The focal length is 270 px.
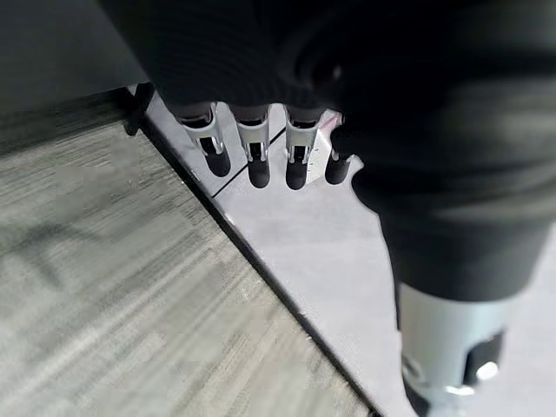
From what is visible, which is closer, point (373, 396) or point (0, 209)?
point (0, 209)

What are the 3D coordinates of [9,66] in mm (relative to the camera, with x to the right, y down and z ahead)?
(-316, -182, 307)

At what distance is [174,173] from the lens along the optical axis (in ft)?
2.208

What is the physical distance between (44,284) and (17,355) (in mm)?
113

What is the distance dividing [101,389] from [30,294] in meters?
0.202

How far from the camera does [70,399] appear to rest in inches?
17.68

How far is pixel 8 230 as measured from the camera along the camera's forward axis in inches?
17.94

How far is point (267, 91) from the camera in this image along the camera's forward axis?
0.079 meters

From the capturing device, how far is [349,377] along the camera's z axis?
2.727ft

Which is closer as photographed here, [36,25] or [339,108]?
[339,108]

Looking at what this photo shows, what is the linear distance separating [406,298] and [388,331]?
641 mm

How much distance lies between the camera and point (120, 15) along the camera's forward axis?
0.208ft

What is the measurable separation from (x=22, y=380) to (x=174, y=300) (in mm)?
256

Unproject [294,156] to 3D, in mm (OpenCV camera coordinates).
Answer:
(7, -41, 166)

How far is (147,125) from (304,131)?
0.664 metres

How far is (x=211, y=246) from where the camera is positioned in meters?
0.683

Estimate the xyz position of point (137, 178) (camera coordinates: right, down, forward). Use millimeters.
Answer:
(-330, -103, 615)

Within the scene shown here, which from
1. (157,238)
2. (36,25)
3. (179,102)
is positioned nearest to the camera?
(179,102)

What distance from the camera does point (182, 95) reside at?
0.085 meters

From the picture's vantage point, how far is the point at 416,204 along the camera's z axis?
6.4cm

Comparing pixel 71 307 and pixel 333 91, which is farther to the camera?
pixel 71 307

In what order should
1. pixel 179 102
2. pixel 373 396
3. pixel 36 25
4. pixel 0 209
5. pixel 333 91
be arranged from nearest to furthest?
pixel 333 91 → pixel 179 102 → pixel 36 25 → pixel 0 209 → pixel 373 396

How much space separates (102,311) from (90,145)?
34.0 cm
